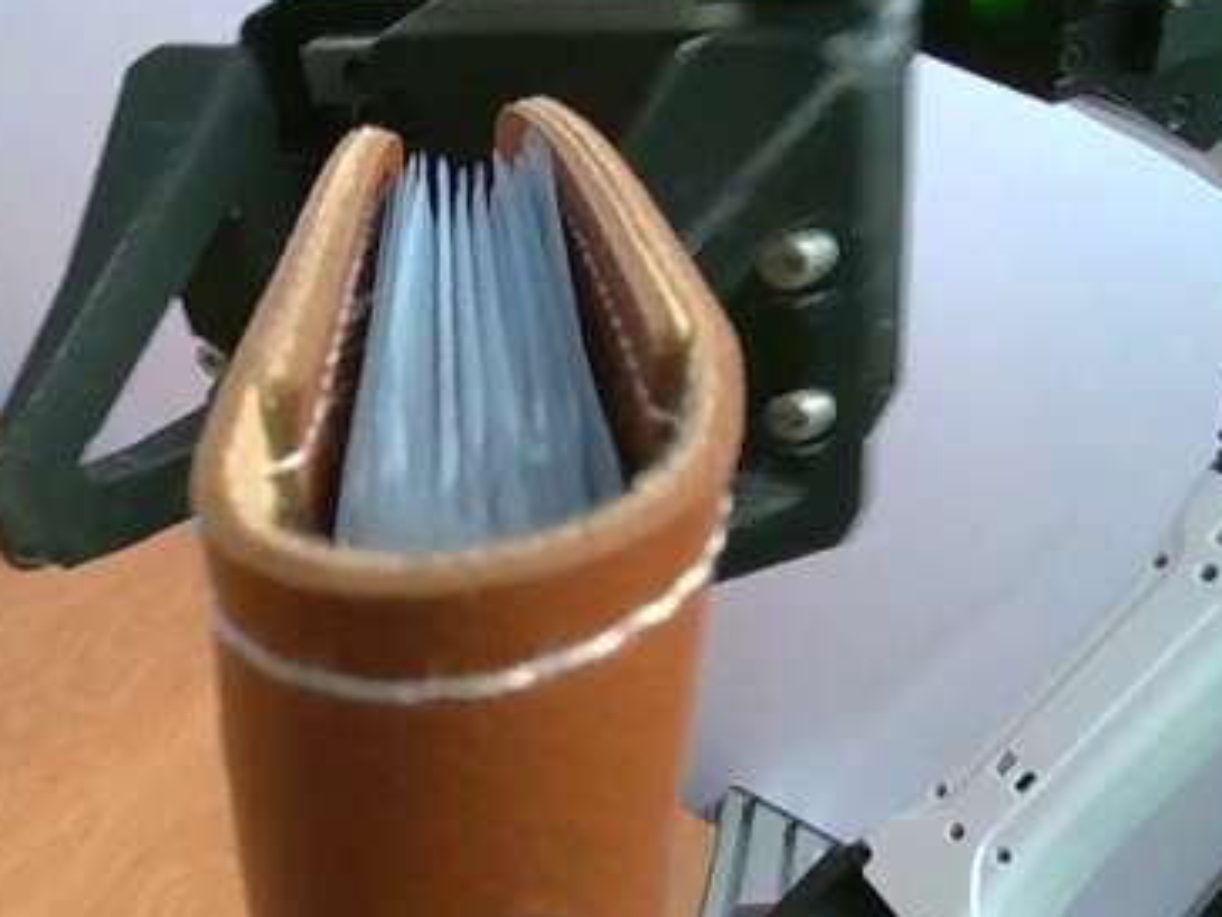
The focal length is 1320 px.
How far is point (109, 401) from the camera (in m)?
0.167
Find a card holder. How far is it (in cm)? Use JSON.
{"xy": [454, 592], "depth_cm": 3.5}
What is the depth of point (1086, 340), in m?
0.689
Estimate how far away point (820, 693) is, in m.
0.803
